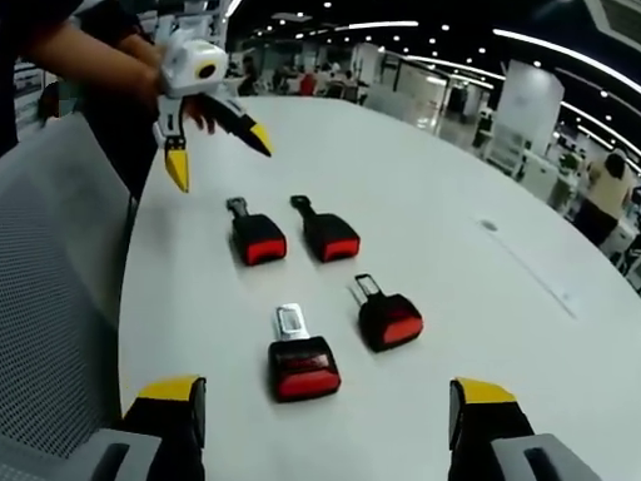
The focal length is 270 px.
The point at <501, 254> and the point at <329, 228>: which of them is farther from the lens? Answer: the point at <501, 254>
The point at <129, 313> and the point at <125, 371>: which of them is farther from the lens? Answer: the point at <129, 313>
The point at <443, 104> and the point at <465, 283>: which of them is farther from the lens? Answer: the point at <443, 104>
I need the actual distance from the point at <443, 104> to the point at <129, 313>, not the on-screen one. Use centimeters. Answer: 626.8 centimeters
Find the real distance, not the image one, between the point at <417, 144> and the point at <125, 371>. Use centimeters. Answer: 101.6 centimeters
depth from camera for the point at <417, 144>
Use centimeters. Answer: 89.4 centimeters
